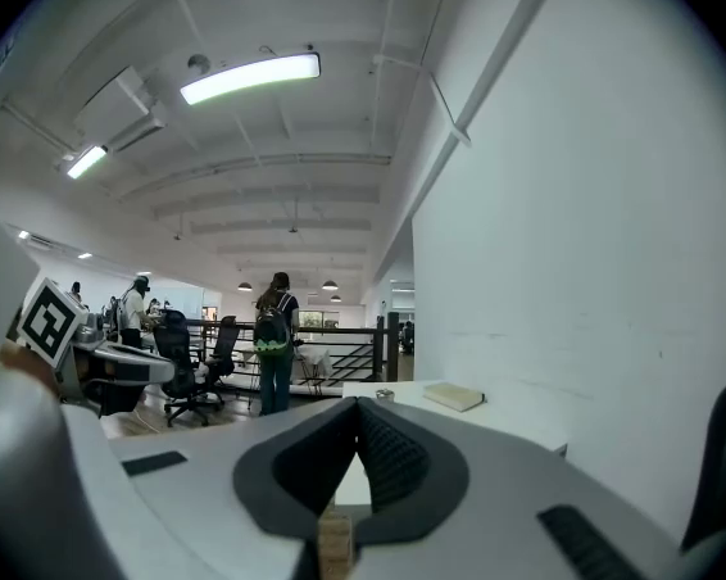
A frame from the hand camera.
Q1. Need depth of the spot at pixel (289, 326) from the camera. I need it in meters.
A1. about 1.835m

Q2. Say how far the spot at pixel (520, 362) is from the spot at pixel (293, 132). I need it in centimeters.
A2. about 314.0cm

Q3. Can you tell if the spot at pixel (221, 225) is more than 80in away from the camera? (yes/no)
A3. yes

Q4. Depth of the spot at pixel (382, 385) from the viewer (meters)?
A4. about 0.990m

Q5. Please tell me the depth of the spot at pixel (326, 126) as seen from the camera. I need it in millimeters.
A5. about 2096mm

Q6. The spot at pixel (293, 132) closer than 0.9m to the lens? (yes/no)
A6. no

